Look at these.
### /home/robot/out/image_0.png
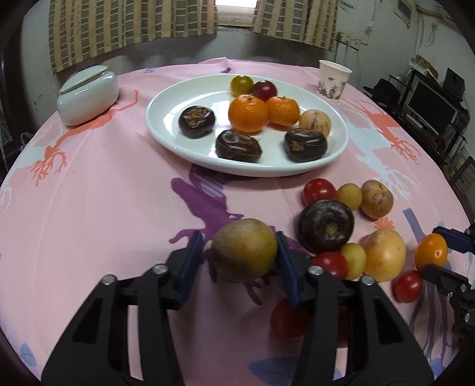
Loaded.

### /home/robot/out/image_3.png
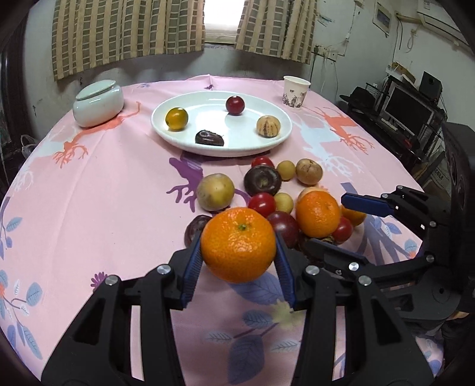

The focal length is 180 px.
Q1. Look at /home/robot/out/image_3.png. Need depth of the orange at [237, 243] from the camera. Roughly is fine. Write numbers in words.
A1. Nine centimetres.

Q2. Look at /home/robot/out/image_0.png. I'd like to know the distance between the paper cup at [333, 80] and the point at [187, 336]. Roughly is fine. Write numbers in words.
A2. Forty-three centimetres.

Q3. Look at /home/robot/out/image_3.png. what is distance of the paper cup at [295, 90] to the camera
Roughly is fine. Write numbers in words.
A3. Thirty-nine centimetres.

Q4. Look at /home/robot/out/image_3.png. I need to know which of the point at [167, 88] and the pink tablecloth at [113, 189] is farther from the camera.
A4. The point at [167, 88].

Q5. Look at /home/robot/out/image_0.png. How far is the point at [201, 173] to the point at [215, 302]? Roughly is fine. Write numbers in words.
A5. Eleven centimetres.

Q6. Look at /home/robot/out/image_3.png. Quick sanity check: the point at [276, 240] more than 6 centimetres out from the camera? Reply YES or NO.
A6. YES.

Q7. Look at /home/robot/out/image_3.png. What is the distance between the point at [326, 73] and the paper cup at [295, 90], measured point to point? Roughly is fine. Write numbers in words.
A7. Ninety-eight centimetres.

